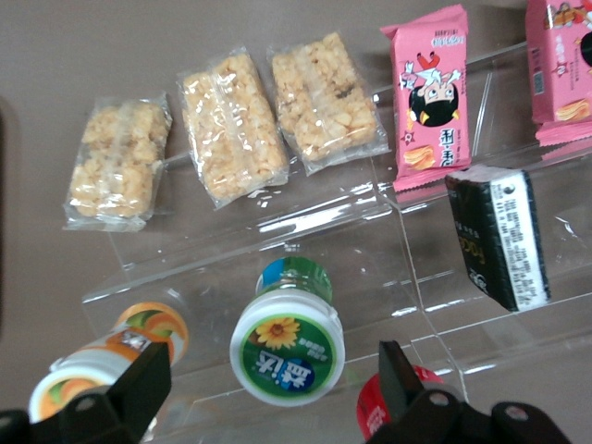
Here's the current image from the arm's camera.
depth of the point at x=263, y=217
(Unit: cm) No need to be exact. It's about 32 cm away.
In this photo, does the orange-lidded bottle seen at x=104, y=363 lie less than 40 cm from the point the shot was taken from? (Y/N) Y
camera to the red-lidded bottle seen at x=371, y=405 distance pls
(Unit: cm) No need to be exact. Depth: 17 cm.
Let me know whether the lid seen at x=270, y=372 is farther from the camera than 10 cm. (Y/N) Y
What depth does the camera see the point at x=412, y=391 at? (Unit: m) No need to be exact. Around 0.10 m.
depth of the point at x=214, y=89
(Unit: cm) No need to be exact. That's 28 cm.
